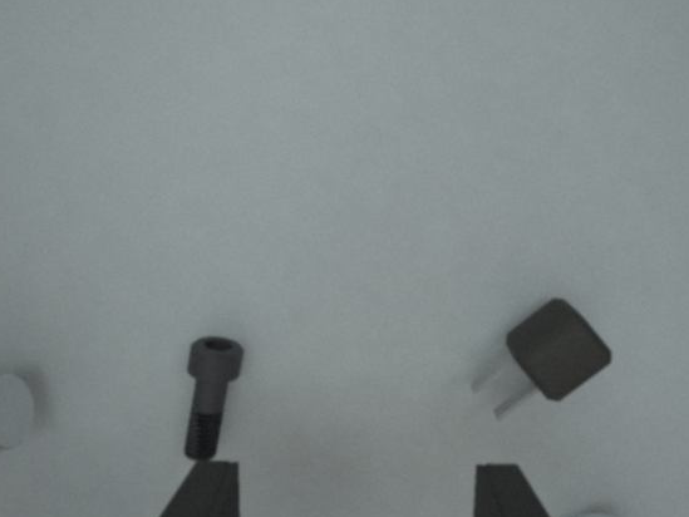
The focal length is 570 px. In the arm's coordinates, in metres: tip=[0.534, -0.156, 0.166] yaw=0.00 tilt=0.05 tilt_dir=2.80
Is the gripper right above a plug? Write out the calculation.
Plug: pixel (549, 355)
Going straight down, the gripper lands at: (369, 363)
Error right in the image ≈ 0.057 m
Error up in the image ≈ 0.015 m
Image right, in the arm's axes = (cos(yaw), sin(yaw)) = (cos(0.00), sin(0.00)) = (1.000, 0.000)
Image up, in the arm's axes = (-sin(yaw), cos(yaw)) = (0.000, 1.000)
Move = error right × image right + error up × image up = 0.057 × (1.000, 0.000) + 0.015 × (0.000, 1.000) = (0.057, 0.015) m
Target = tip + move = (0.534, -0.156) + (0.057, 0.015) = (0.591, -0.141) m
Distance to move = √(0.057² + 0.015²) = 0.059 m
Lined up (within 0.02 m)? 0.059 ≥ 0.02, so no
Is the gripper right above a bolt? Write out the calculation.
Bolt: pixel (210, 392)
Going straight down, the gripper lands at: (369, 363)
Error right in the image ≈ -0.055 m
Error up in the image ≈ -0.007 m
Image right, in the arm's axes = (cos(yaw), sin(yaw)) = (cos(0.00), sin(0.00)) = (1.000, 0.000)
Image up, in the arm's axes = (-sin(yaw), cos(yaw)) = (0.000, 1.000)
Move = error right × image right + error up × image up = -0.055 × (1.000, 0.000) + (-0.007) × (0.000, 1.000) = (-0.055, -0.007) m
Target = tip + move = (0.534, -0.156) + (-0.055, -0.007) = (0.479, -0.163) m
Distance to move = √((-0.055)² + (-0.007)²) = 0.055 m
Lined up (within 0.02 m)? 0.055 ≥ 0.02, so no
